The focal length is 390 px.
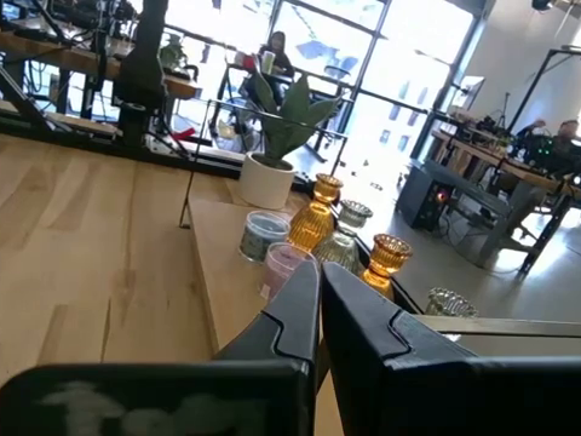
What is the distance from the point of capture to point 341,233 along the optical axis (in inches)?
17.71

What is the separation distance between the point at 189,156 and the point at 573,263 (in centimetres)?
425.4

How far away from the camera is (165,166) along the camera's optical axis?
741 mm

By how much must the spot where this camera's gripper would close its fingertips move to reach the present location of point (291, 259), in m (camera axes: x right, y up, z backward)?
(-0.010, -0.024, -0.287)

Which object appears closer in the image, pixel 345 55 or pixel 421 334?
pixel 421 334

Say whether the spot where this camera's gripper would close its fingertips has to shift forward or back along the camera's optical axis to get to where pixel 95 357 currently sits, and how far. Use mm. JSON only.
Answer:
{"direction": "forward", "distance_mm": 210}

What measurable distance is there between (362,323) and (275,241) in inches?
14.14

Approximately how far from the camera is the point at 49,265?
39.8 cm

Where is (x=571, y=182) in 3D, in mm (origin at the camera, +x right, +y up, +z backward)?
(2109, 268, -2930)

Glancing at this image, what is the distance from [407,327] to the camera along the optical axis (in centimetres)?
6.9

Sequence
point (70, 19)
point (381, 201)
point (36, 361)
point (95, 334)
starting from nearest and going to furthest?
1. point (36, 361)
2. point (95, 334)
3. point (70, 19)
4. point (381, 201)

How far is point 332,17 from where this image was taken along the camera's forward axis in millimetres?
4065

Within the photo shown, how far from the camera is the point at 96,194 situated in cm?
56.4

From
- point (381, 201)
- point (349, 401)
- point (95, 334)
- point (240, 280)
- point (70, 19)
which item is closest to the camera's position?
point (349, 401)

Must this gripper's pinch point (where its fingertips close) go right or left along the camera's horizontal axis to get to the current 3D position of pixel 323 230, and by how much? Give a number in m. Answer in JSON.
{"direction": "right", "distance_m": 0.034}

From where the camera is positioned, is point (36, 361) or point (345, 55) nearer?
point (36, 361)

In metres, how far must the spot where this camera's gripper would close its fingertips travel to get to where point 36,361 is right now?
0.29

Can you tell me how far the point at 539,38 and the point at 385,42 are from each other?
162.2 cm

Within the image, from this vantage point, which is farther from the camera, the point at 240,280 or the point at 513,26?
the point at 513,26

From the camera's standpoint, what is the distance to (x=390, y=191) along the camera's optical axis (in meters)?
4.08

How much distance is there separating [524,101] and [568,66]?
1.910 feet

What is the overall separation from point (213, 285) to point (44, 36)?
5.398 ft

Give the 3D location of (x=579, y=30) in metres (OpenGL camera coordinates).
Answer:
(3.016, 1.954, -4.075)

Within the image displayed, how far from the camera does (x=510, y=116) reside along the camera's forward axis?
4.36 m

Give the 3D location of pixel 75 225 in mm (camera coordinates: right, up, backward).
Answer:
(-262, -10, -476)

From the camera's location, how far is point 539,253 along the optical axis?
10.838 feet

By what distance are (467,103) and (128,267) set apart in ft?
14.84
